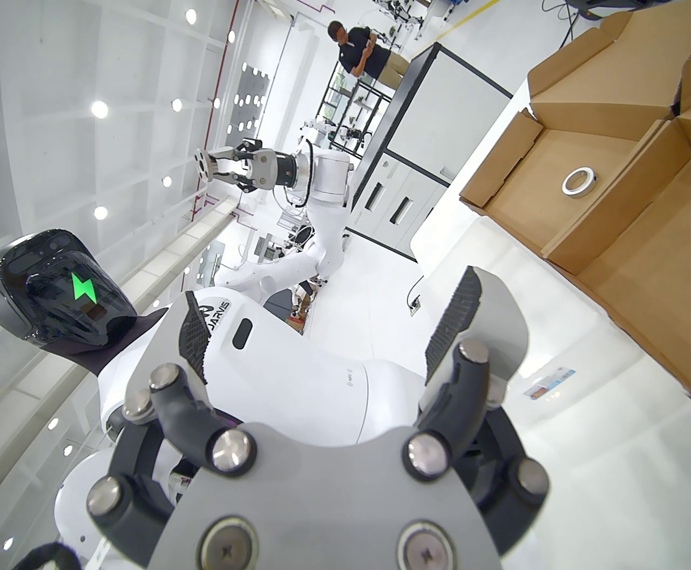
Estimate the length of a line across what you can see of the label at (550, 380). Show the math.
True size ~ 6.6 cm
Opposite edges: (528, 396), (568, 368)
Apparent size = sqrt((568 - 528)**2 + (396 - 368)**2) = 49 px
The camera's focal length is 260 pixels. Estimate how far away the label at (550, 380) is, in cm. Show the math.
Depth = focal length * true size / apparent size = 260 * 6.6 / 49 = 35.0 cm
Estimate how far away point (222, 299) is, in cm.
49.1
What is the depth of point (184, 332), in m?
0.099
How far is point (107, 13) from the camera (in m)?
3.239
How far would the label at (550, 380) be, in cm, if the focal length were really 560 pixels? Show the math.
Depth = focal length * true size / apparent size = 560 * 6.6 / 49 = 75.4 cm
